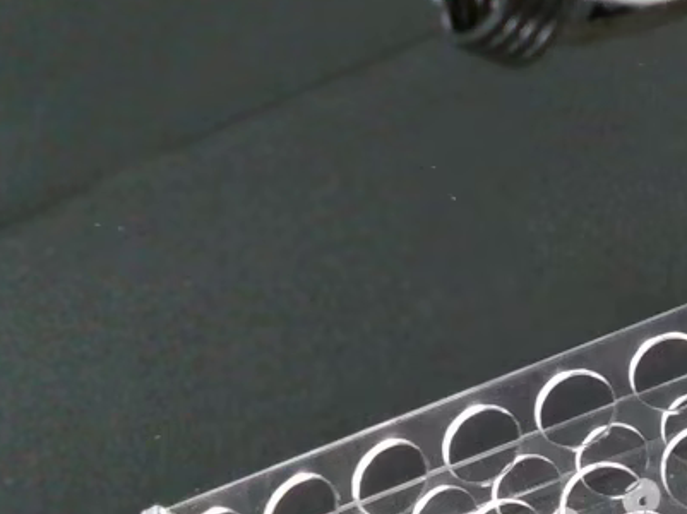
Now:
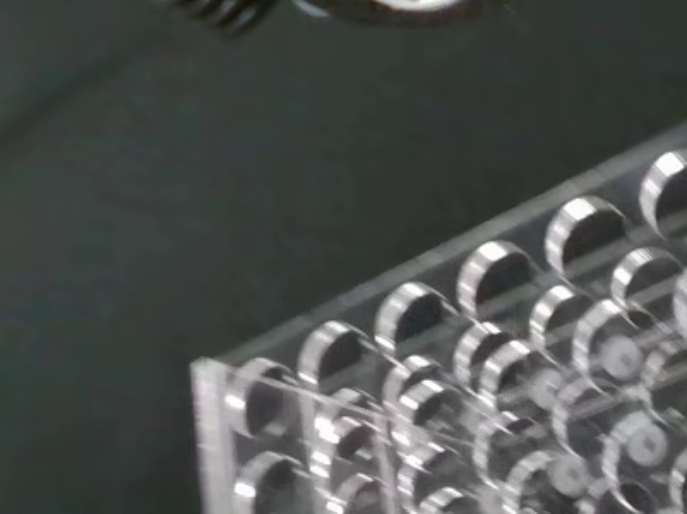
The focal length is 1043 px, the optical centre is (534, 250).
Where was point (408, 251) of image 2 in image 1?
[340, 416]
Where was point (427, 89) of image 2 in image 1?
[368, 263]
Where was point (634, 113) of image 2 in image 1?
[575, 299]
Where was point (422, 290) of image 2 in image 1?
[399, 445]
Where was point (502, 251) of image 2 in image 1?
[483, 410]
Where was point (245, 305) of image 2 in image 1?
[154, 466]
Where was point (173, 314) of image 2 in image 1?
[68, 472]
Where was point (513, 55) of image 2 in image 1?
[457, 238]
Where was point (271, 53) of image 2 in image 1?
[204, 217]
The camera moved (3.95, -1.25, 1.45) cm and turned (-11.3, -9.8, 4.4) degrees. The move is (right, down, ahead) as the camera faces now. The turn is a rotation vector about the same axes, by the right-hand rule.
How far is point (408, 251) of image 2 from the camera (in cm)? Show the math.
Match in image 1: (340, 416)
Lens distortion: small
Corrected for the turn = (340, 416) rotated by (11.3, 9.8, -4.4) degrees = (527, 215)
Parallax in x = 527 − 408 = 119 px
Pixels from centre = 527 − 534 = -7 px
Depth = (focal length × move right − pixels from centre × move ahead) ÷ parallax = (1043 × 3.95 − (-7) × 1.45) ÷ 119 = (4119.85 − (-10.15)) ÷ 119 = 4130 ÷ 119 = 34.7 cm
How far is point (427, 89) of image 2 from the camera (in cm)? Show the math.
Match in image 1: (368, 263)
Lens distortion: small
Corrected for the turn = (368, 263) rotated by (11.3, 9.8, -4.4) degrees = (540, 62)
Parallax in x = 540 − 427 = 113 px
Pixels from centre = 540 − 534 = 6 px
Depth = (focal length × move right − pixels from centre × move ahead) ÷ parallax = (1043 × 3.95 − 6 × 1.45) ÷ 113 = (4119.85 − 8.7) ÷ 113 = 4111.15 ÷ 113 = 36.4 cm
